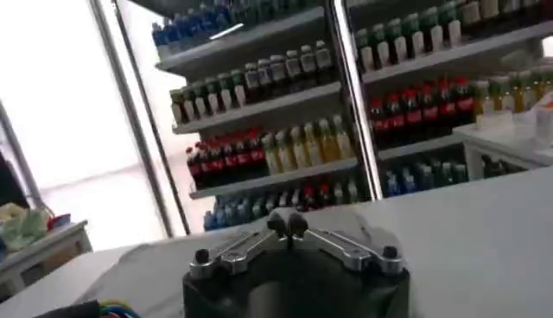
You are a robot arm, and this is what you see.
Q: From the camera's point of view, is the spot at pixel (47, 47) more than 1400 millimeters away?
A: Yes
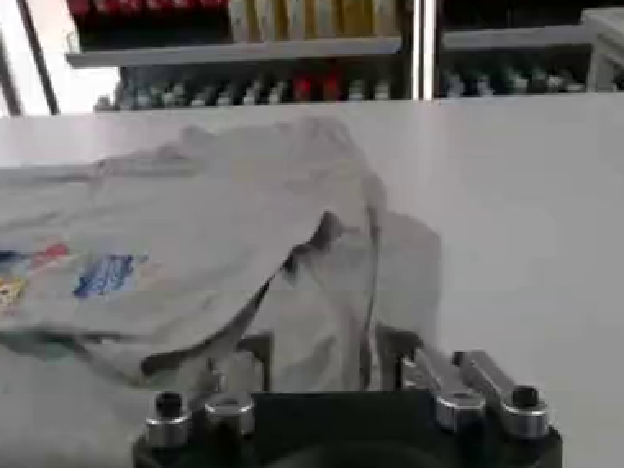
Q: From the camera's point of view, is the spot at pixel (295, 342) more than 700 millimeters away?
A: No
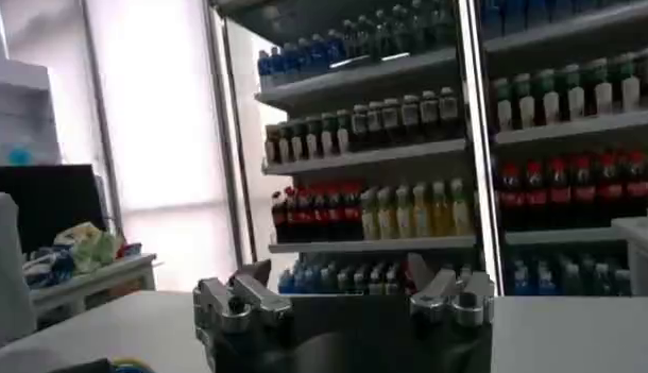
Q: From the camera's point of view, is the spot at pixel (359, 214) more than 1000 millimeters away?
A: Yes
